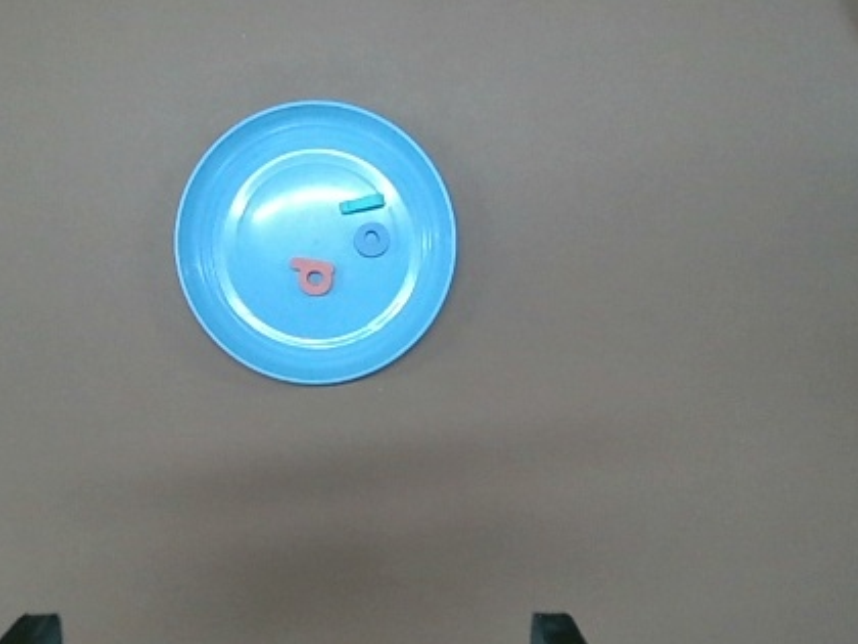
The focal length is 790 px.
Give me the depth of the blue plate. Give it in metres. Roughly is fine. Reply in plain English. The distance between the lens and the blue plate is 0.57 meters.
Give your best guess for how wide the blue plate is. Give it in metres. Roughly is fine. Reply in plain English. Side to side, the width of the blue plate is about 0.20 meters.
